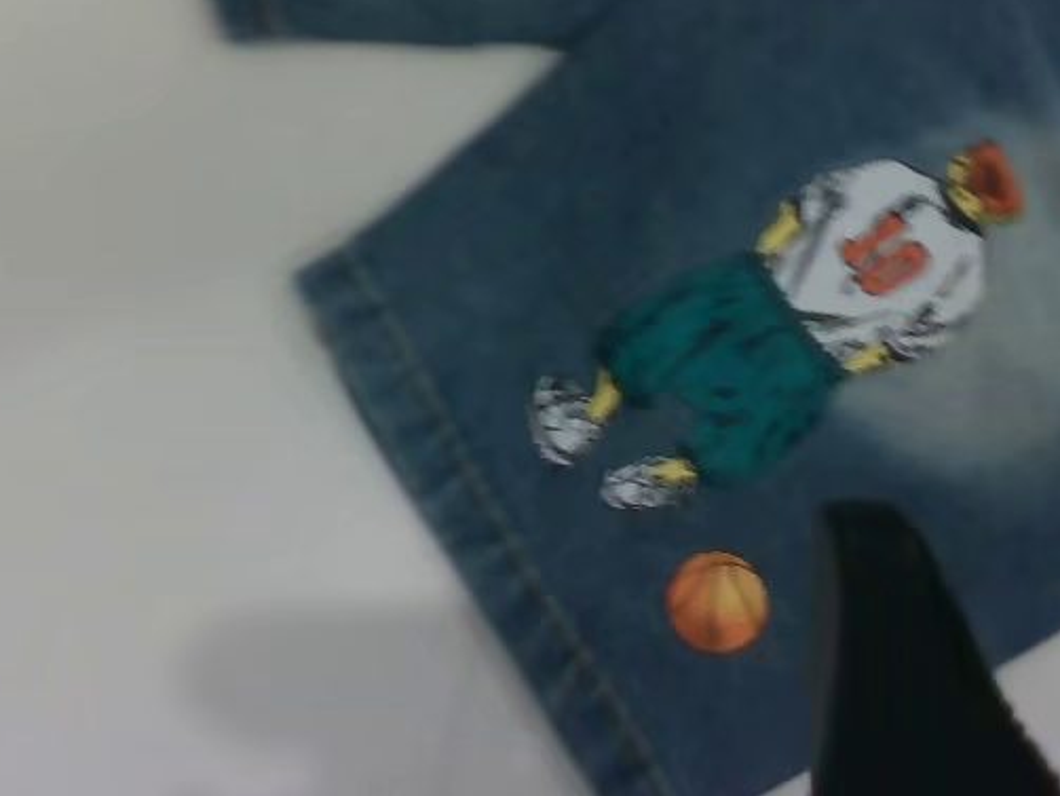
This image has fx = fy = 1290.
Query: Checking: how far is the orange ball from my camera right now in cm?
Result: That's 37.1 cm.
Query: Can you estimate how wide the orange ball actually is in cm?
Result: Maybe 2.9 cm.
